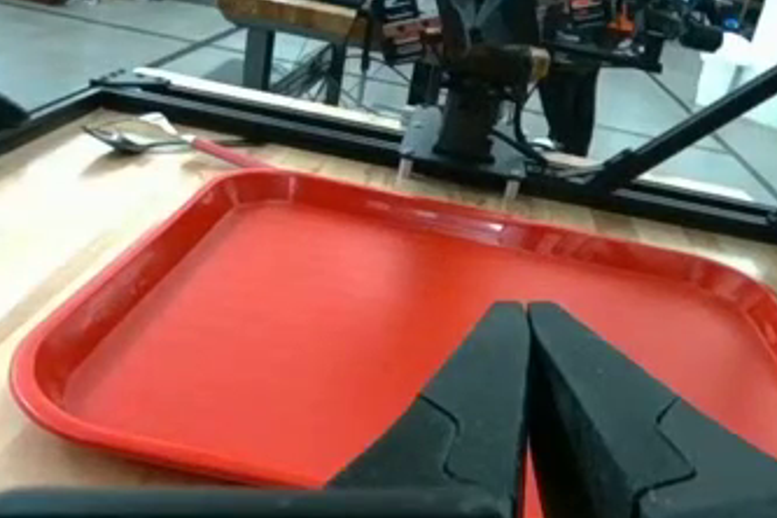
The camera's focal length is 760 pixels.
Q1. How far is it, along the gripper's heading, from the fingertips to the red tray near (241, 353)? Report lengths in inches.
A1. 10.4 inches.

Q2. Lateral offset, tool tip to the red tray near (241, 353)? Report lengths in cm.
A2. Approximately 13.2 centimetres to the left.

